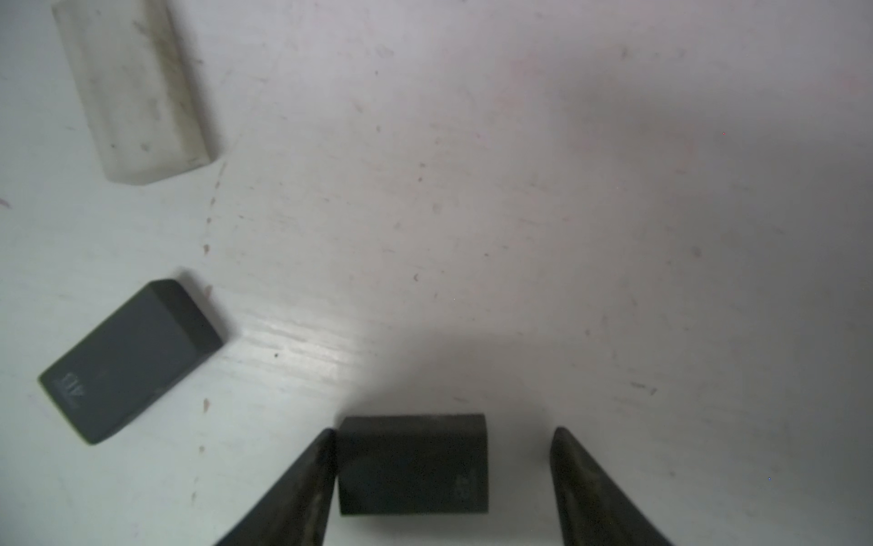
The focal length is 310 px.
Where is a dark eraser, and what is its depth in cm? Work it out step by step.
Pixel: (156, 338)
Endpoints: (101, 324), (159, 395)
Size in the image = sqrt((159 - 101)^2 + (395 - 324)^2) = 92 px
Physical size: about 2.5 cm
Depth = focal length * physical size / size in the image = 310 * 2.5 / 92 = 8.4 cm
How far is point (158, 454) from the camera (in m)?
0.10
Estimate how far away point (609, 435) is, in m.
0.10
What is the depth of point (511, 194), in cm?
9.0
